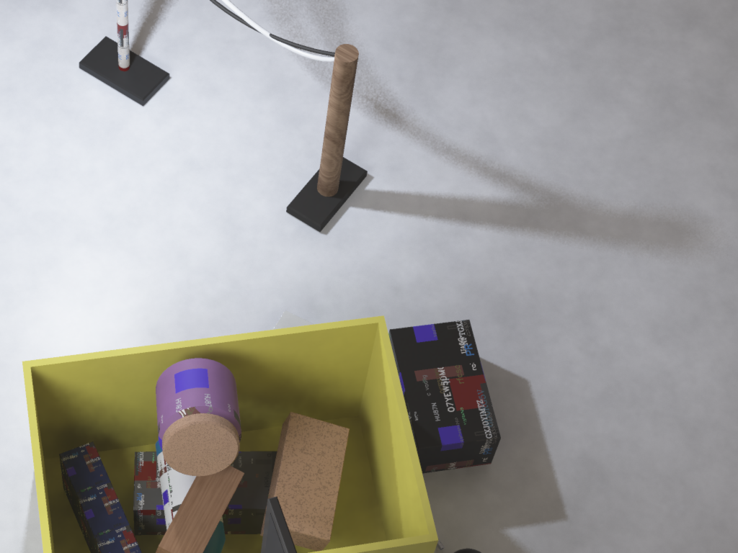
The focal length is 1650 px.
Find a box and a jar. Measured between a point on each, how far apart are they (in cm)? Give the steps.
Box: pixel (308, 477), depth ≈ 176.5 cm
Jar: pixel (198, 417), depth ≈ 163.0 cm
Offset in the image plane ≈ 12.9 cm
Depth offset = 176.5 − 163.0 = 13.5 cm
Straight-line distance = √(offset in the image plane² + depth offset²) = √(12.9² + 13.5²) = 18.7 cm
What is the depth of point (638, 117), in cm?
222.0
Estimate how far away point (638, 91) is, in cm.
224.4
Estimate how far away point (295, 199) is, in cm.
207.2
